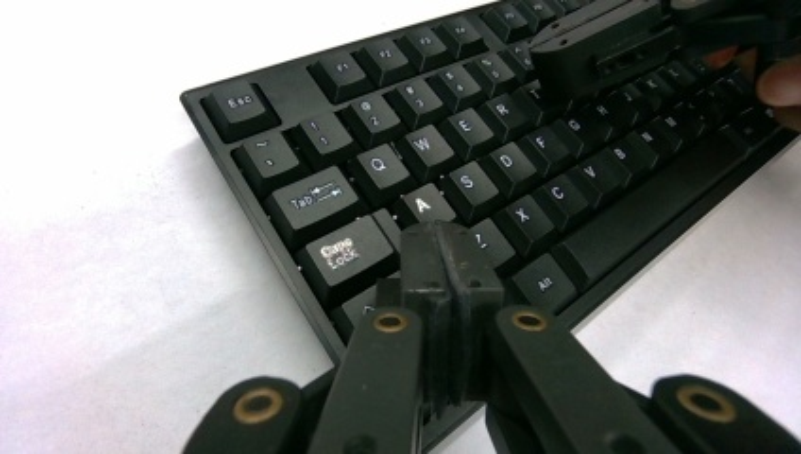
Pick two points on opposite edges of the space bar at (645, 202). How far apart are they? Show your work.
Physical size ≈ 1.6 cm
Edge pixels: (636, 189), (662, 226)
Size in the image = √((662 - 636)² + (226 - 189)²) = 45 px
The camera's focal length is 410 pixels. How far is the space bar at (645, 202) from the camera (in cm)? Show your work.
Depth = focal length × physical size / size in the image = 410 × 1.6 / 45 = 14.6 cm
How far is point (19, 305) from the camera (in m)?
0.109
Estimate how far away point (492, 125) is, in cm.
15.4
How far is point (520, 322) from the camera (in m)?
0.064
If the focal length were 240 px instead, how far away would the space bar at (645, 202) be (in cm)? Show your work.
Depth = focal length × physical size / size in the image = 240 × 1.6 / 45 = 8.5 cm
